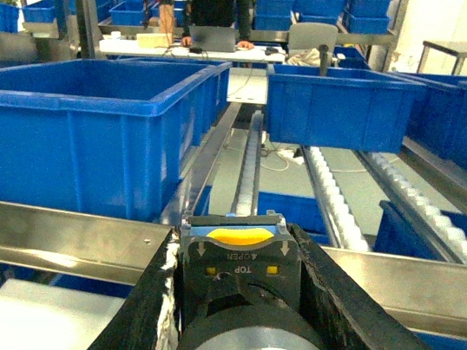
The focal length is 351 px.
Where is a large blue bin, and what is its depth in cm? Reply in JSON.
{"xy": [75, 129], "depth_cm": 41.0}
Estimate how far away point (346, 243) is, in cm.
51.2
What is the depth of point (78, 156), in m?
0.424
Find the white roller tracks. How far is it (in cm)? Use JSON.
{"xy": [335, 203], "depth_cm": 66.7}
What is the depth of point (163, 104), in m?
0.394
